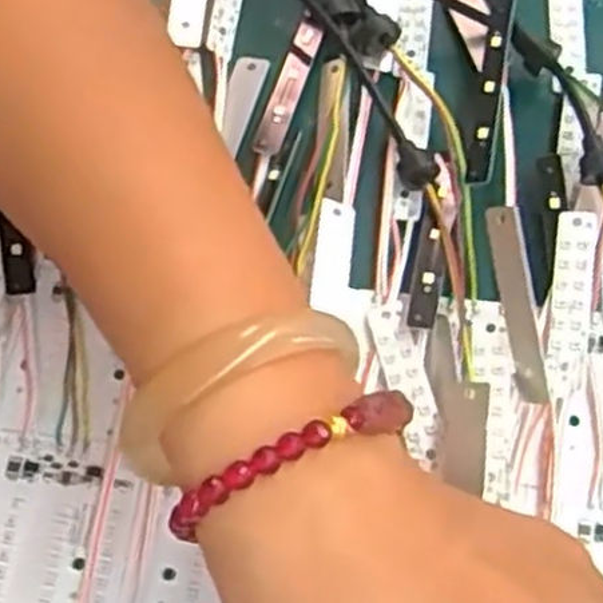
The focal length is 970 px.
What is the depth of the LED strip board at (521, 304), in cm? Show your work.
Opposite edges: (500, 205), (536, 403)
True span ~ 6.0 cm
Span in the image = sqrt((536 - 500)**2 + (403 - 205)**2) = 201 px
Distance = focal length * true span / span in the image = 970 * 6.0 / 201 = 29.0 cm
